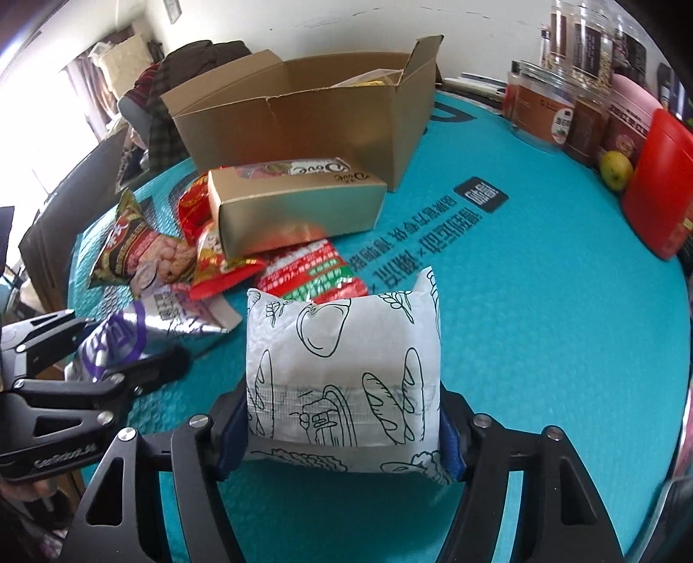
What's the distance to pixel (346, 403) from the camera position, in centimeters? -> 8cm.
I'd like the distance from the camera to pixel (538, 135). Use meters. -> 0.22m.
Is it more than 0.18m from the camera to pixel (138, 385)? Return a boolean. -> False
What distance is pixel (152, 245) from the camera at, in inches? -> 6in.
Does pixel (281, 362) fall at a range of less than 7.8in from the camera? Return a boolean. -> True
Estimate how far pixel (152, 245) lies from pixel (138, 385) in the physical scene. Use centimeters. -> 9cm.
